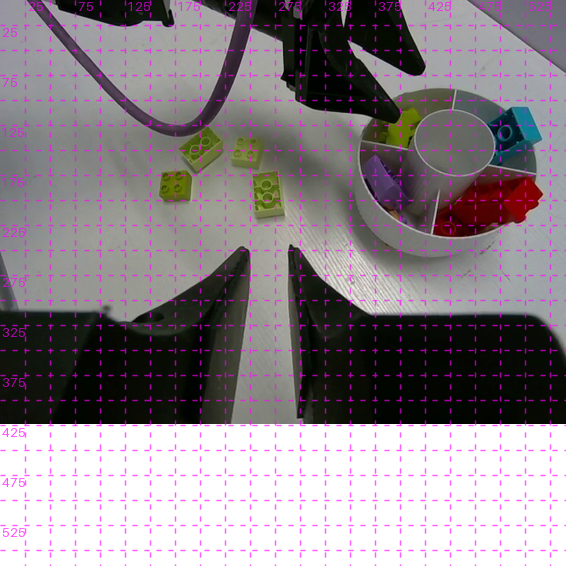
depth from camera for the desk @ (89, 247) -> around 41.5cm
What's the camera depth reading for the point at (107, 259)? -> around 40.7cm
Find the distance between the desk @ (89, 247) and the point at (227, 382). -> around 37.9cm
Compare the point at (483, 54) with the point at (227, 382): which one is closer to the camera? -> the point at (227, 382)
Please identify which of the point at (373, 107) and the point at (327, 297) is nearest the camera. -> the point at (327, 297)
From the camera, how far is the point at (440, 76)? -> around 43.6cm
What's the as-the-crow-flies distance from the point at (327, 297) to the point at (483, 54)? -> around 48.4cm
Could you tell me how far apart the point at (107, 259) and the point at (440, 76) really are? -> around 46.9cm
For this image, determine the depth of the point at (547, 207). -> around 36.3cm
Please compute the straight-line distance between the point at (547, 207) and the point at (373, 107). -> around 23.7cm
